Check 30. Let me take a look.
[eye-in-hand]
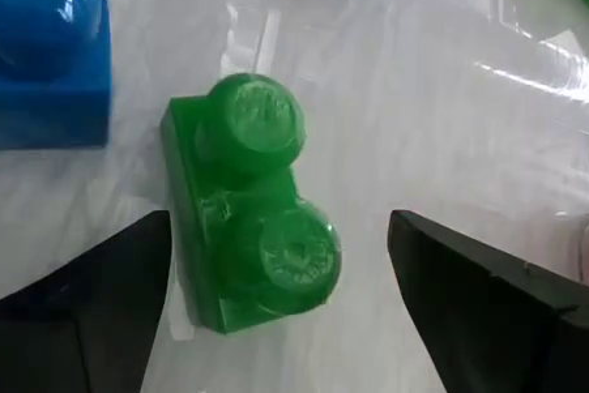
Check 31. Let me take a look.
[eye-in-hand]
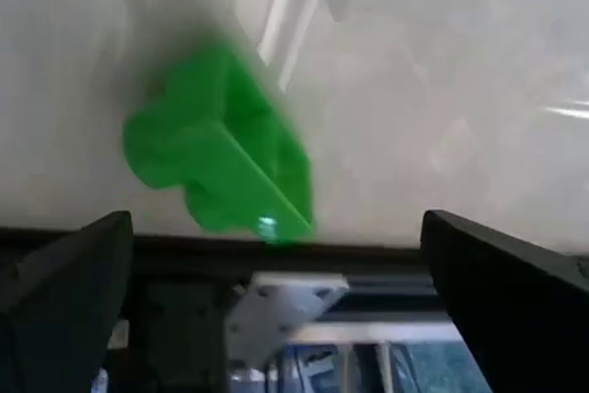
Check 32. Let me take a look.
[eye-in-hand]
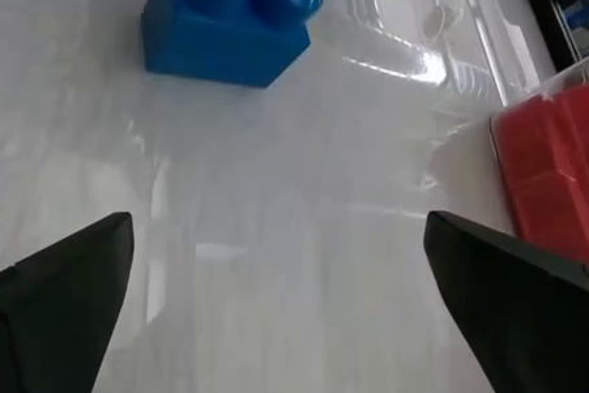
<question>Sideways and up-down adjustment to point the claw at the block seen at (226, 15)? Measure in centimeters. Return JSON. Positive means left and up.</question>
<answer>{"left_cm": 1.4, "up_cm": 5.2}</answer>
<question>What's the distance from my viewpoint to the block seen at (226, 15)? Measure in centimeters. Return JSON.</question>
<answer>{"estimate_cm": 16.1}</answer>
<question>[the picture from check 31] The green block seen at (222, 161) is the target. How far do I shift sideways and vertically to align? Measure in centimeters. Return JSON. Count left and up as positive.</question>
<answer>{"left_cm": 1.4, "up_cm": 1.8}</answer>
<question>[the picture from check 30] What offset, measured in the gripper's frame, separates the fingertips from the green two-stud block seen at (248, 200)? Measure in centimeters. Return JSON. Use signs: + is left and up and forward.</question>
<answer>{"left_cm": 0.7, "up_cm": 1.1, "forward_cm": -0.1}</answer>
